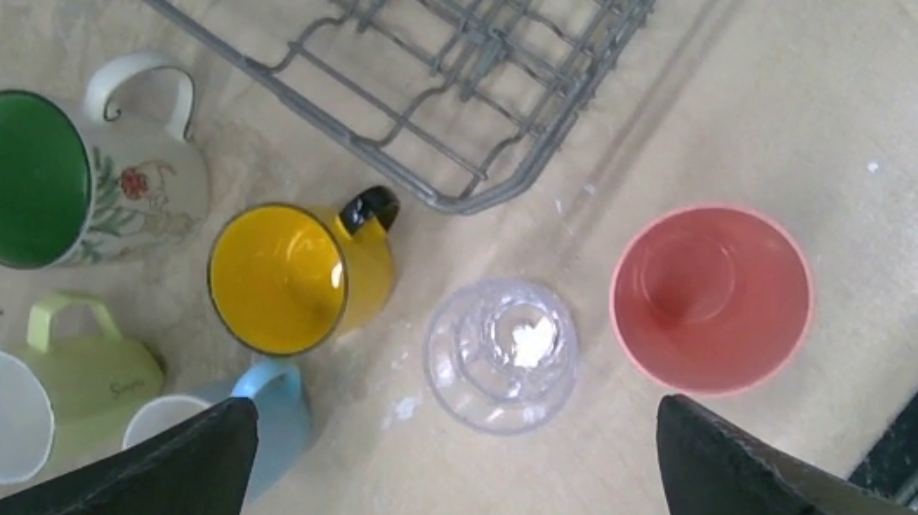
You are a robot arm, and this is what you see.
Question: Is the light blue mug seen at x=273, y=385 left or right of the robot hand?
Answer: left

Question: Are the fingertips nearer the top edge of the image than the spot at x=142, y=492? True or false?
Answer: true

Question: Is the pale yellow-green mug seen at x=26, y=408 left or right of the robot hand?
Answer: left

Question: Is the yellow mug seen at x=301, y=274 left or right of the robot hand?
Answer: left

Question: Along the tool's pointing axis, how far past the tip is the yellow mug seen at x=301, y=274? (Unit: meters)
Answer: approximately 0.245 meters

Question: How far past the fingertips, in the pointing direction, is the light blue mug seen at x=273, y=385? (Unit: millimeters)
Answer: approximately 164 millimeters

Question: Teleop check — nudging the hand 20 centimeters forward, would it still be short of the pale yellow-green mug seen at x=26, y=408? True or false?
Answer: false

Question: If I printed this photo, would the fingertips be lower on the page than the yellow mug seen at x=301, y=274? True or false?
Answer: true

